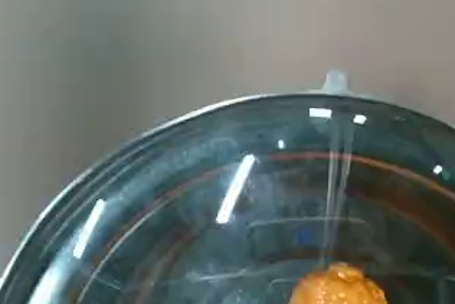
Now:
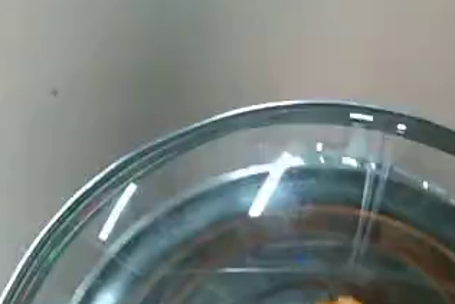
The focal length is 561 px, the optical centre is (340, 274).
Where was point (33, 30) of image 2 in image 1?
out of view
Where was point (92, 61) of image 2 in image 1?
[23, 32]
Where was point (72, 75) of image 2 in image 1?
[3, 51]
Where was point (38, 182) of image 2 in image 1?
out of view
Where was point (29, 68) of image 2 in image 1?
out of view
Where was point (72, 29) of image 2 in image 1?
out of view
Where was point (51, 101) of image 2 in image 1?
out of view
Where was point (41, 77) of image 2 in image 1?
out of view
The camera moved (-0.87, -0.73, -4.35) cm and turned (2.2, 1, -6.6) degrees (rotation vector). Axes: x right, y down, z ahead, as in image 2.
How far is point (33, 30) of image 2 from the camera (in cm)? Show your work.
Same point in image 1: out of view, so can't triangulate
Depth by eye: about 36.3 cm
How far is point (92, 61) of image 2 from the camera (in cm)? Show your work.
Same point in image 1: (23, 32)
Lens distortion: small
Without the rotation = (23, 32) rotated by (-2.2, -1, 6.6) degrees = (44, 20)
Shift in x = 44 - 92 = -48 px
Pixels from centre = 44 - 340 = -296 px
Depth = (focal length * move right - pixels from centre * move ahead) / shift = (561 * (-0.87) - (-296) * (-4.35)) / (-48) = (-488.07 - 1287.6) / (-48) = -1775.67 / (-48) = 37.0 cm
